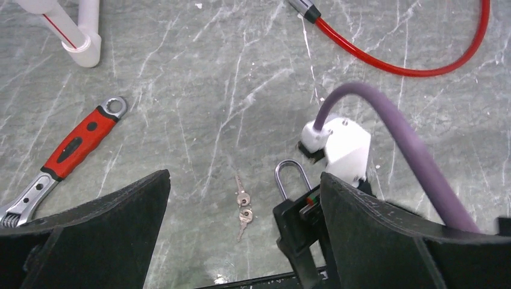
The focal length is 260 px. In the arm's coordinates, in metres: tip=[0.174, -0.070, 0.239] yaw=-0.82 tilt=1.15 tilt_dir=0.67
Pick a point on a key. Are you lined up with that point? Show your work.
Key: at (245, 214)
Spot straight below the gripper: (218, 199)
Gap right in the image: about 0.038 m
Gap up in the image: about -0.021 m
Image right, in the arm's axes = (cos(yaw), sin(yaw)) = (cos(-0.82), sin(-0.82)) = (0.682, -0.731)
Image up, in the arm's axes = (-sin(yaw), cos(yaw)) = (0.731, 0.682)
Move = gap right * image right + gap up * image up = 0.038 * (0.682, -0.731) + (-0.021) * (0.731, 0.682) = (0.011, -0.042) m
Target = tip + move = (0.174, -0.070) + (0.011, -0.042) = (0.185, -0.112) m
Length of the move = sqrt(0.011^2 + (-0.042)^2) = 0.043 m
Lined up (within 0.02 m)? 0.043 >= 0.02, so no
